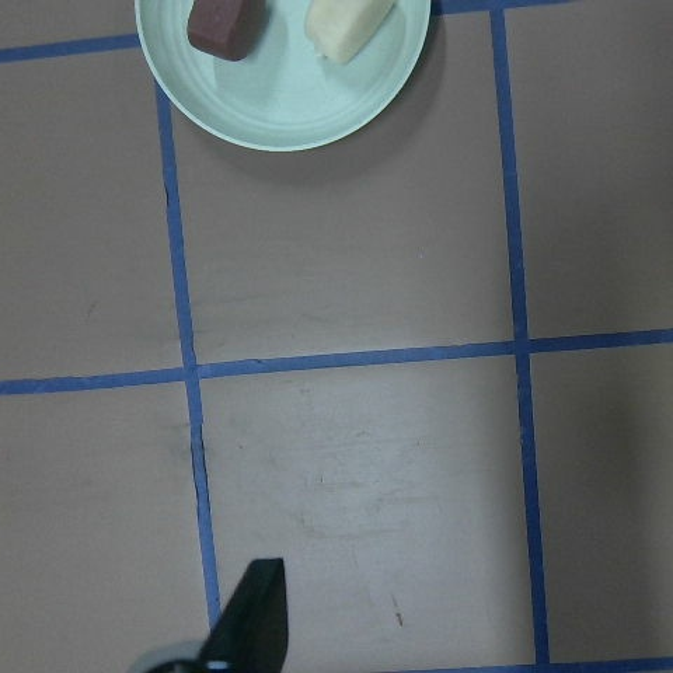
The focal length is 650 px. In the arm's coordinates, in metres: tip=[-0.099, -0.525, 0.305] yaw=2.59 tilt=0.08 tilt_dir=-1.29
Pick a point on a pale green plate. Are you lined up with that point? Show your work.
Pale green plate: at (283, 98)
Spot straight below the gripper: (472, 396)
Error right in the image ≈ -0.131 m
Error up in the image ≈ 0.211 m
Image right, in the arm's axes = (cos(yaw), sin(yaw)) = (cos(2.59), sin(2.59)) = (-0.852, 0.524)
Image up, in the arm's axes = (-sin(yaw), cos(yaw)) = (-0.524, -0.852)
Move = error right × image right + error up × image up = -0.131 × (-0.852, 0.524) + 0.211 × (-0.524, -0.852) = (0.001, -0.248) m
New position = tip + move = (-0.099, -0.525) + (0.001, -0.248) = (-0.098, -0.773) m
Length of the move = √(0.001² + (-0.248)²) = 0.248 m
Lined up (within 0.02 m)? 0.248 ≥ 0.02, so no
